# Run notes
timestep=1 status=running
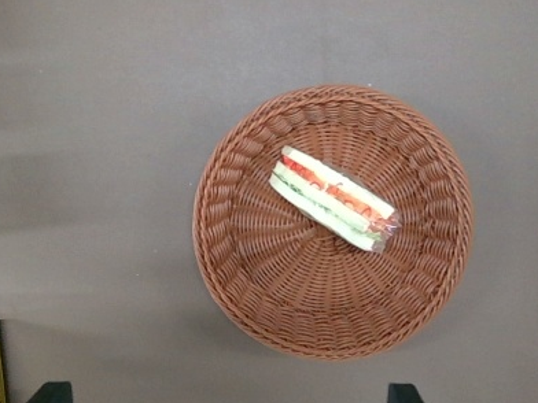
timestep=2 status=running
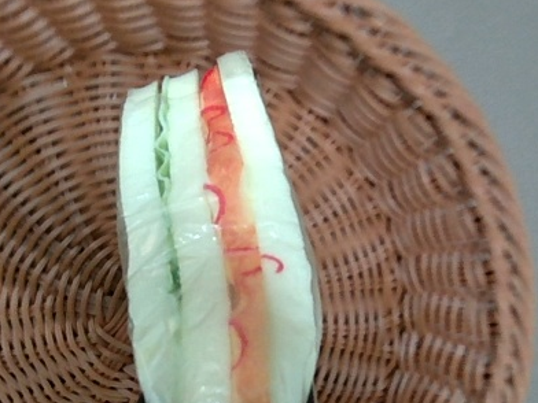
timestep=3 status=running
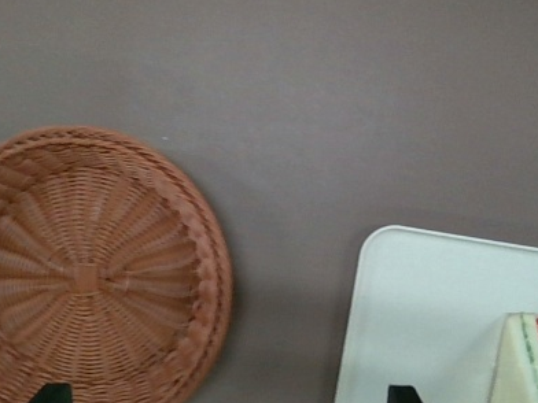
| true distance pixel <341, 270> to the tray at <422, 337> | 0.105 m |
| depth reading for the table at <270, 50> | 0.531 m |
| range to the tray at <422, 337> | 0.525 m |
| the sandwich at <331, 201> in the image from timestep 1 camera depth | 0.512 m |
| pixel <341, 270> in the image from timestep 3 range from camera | 0.530 m |
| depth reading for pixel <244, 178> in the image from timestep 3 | 0.534 m |
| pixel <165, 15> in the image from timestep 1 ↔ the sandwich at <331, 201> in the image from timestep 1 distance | 0.280 m |
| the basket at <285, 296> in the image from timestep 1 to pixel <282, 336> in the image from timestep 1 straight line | 0.048 m |
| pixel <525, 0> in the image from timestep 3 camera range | 0.517 m |
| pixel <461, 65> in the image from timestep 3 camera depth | 0.521 m |
